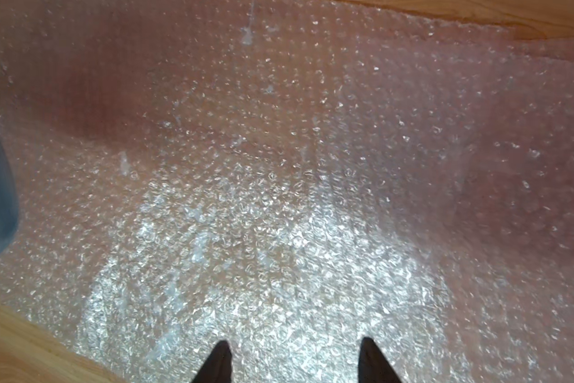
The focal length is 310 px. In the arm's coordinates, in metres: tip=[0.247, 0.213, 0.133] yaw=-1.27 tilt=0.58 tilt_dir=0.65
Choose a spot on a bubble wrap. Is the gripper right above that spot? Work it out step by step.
Bubble wrap: at (295, 153)
Going straight down, the gripper lands at: (335, 275)
Gap right in the picture ≈ -0.029 m
Gap up in the picture ≈ 0.080 m
Picture right, in the arm's axes = (cos(yaw), sin(yaw)) = (cos(-1.27), sin(-1.27)) = (0.296, -0.955)
Picture up, in the arm's axes = (-sin(yaw), cos(yaw)) = (0.955, 0.296)
Move = gap right × picture right + gap up × picture up = -0.029 × (0.296, -0.955) + 0.080 × (0.955, 0.296) = (0.068, 0.051) m
Goal = tip + move = (0.247, 0.213) + (0.068, 0.051) = (0.315, 0.264) m
Length of the move = √(0.068² + 0.051²) = 0.085 m
Lined up (within 0.02 m)? 0.085 ≥ 0.02, so no
